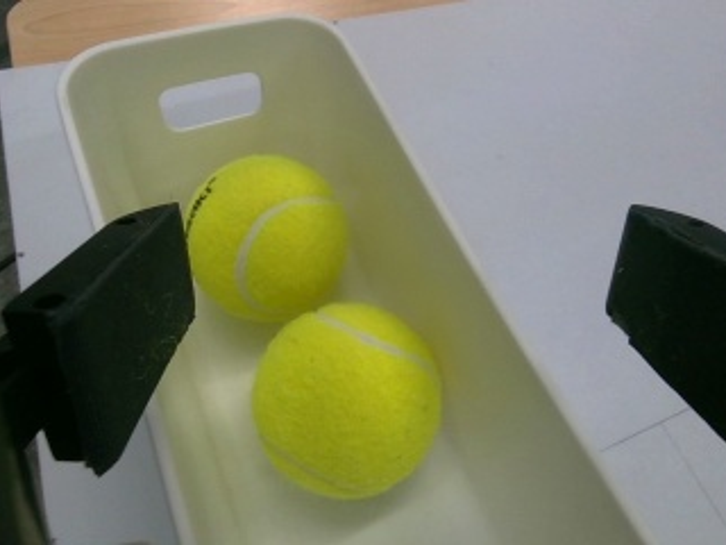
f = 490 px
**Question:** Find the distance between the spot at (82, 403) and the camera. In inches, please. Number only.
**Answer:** 2.6

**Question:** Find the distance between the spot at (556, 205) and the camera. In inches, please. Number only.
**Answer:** 10.9

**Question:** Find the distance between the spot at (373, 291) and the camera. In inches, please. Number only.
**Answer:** 8.7

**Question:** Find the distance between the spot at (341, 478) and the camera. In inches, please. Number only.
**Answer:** 6.4

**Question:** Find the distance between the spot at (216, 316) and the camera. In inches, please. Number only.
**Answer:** 8.7

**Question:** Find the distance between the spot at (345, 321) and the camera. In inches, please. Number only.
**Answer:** 6.6

